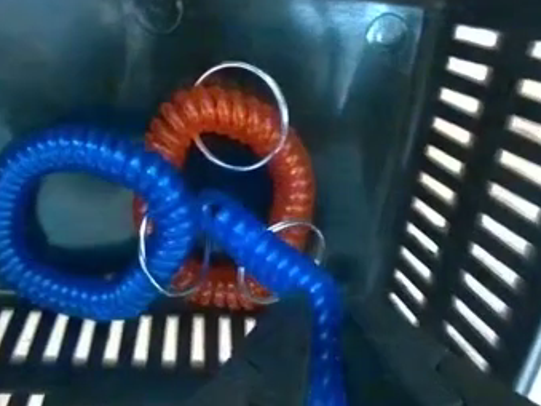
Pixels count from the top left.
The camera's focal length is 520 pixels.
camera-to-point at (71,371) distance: 12.1 centimeters.
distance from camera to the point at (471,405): 5.9 centimeters.
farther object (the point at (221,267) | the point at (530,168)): The point at (221,267).
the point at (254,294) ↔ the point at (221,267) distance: 1.1 centimeters.
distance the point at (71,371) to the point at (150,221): 4.1 centimeters.
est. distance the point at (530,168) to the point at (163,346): 9.3 centimeters.
